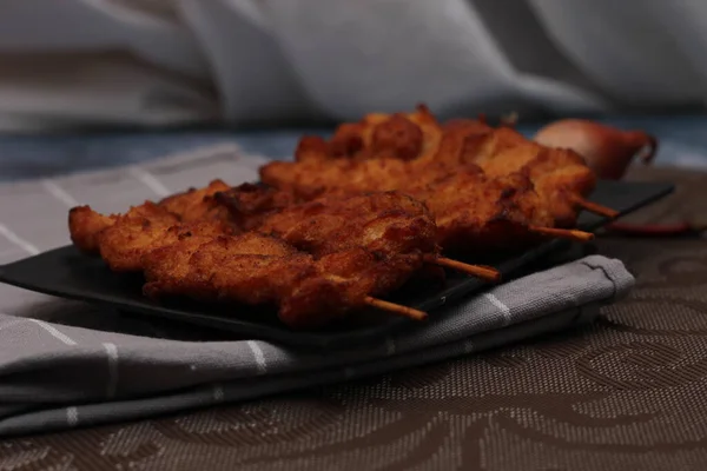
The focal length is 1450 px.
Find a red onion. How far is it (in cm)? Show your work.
Position in the image: (600, 145)
Edge pixels: (537, 132), (653, 156)
Size in the image = √((653 - 537)² + (156 - 132)²) = 118 px
Actual size ≈ 7.2 cm
Depth = focal length × actual size / size in the image = 1450 × 7.2 / 118 = 88.5 cm
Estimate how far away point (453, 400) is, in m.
0.607
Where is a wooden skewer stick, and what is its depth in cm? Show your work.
Position in the image: (466, 267)
Edge pixels: (424, 257), (500, 277)
Size in the image = √((500 - 424)² + (277 - 257)²) = 79 px
Actual size ≈ 3.4 cm
Depth = focal length × actual size / size in the image = 1450 × 3.4 / 79 = 62.4 cm
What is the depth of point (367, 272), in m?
0.610
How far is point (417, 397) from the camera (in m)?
0.611
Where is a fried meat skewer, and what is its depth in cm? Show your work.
Position in the image: (251, 267)
Edge pixels: (98, 241), (425, 314)
Size in the image = √((425 - 98)² + (314 - 241)²) = 335 px
Actual size ≈ 14.4 cm
Depth = focal length × actual size / size in the image = 1450 × 14.4 / 335 = 62.3 cm
